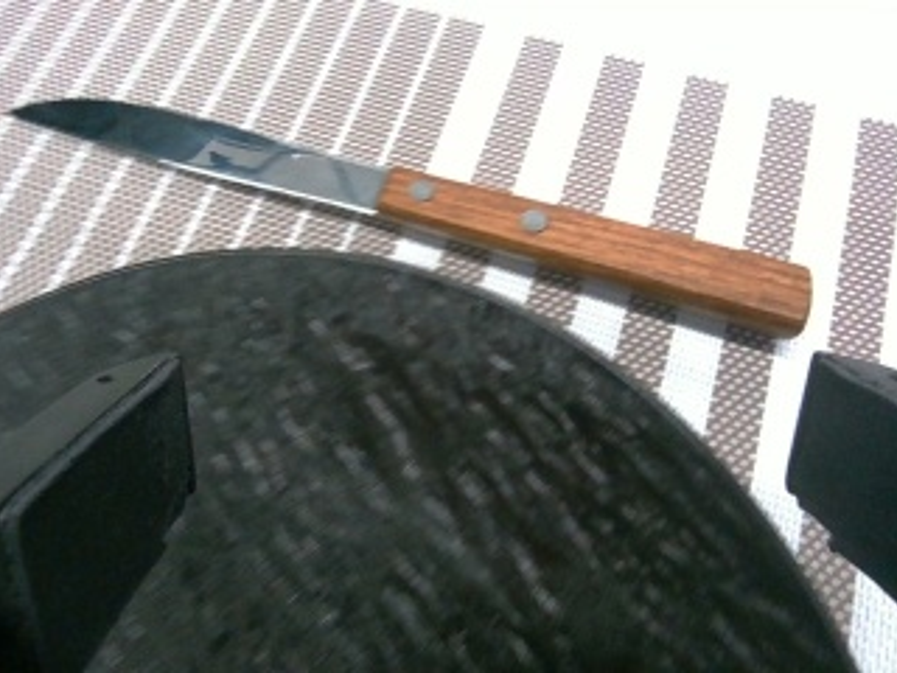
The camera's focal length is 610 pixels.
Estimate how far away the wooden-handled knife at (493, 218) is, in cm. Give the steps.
Physical size ≈ 19.4 cm
Edges: (62, 98), (807, 306)
Apparent size = √((807 − 62)² + (306 − 98)²) = 773 px
Depth = focal length × physical size / apparent size = 610 × 19.4 / 773 = 15.3 cm
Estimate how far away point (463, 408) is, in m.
0.12
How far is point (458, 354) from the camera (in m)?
0.12
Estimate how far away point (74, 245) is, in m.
0.15
